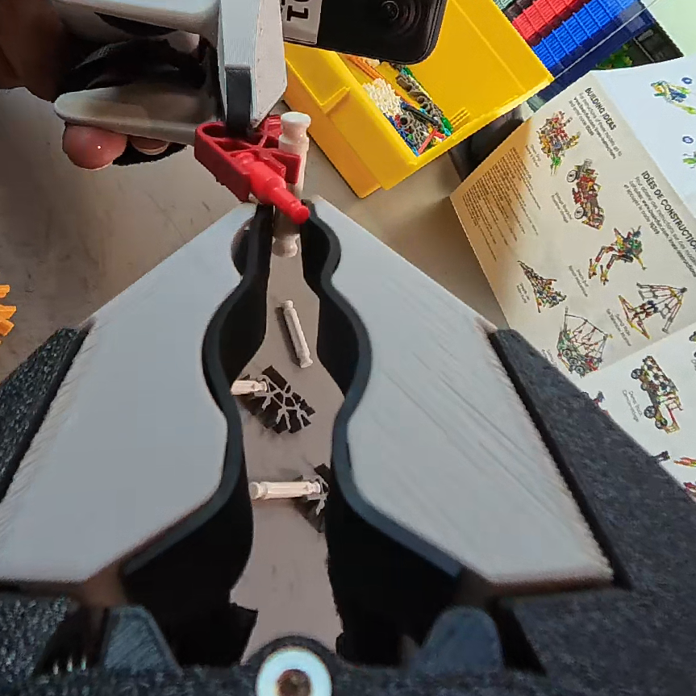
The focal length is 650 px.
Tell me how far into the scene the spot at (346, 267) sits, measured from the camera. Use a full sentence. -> Along the camera's viewing axis, the spot at (346, 267) is 11.1cm out.
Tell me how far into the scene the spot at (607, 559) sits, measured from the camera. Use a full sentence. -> Along the camera's viewing axis, the spot at (607, 559) is 7.1cm out.
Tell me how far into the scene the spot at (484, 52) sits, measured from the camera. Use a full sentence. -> Along the camera's viewing axis, the spot at (484, 52) is 59.8cm out.
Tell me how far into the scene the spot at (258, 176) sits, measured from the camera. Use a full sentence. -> Along the camera's viewing axis, the spot at (258, 176) is 12.4cm out.
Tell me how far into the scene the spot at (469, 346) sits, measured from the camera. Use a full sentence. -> Along the camera's viewing axis, the spot at (469, 346) is 9.6cm out.
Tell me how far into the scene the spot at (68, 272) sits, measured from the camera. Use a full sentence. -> Along the camera's viewing axis, the spot at (68, 272) is 22.9cm out.
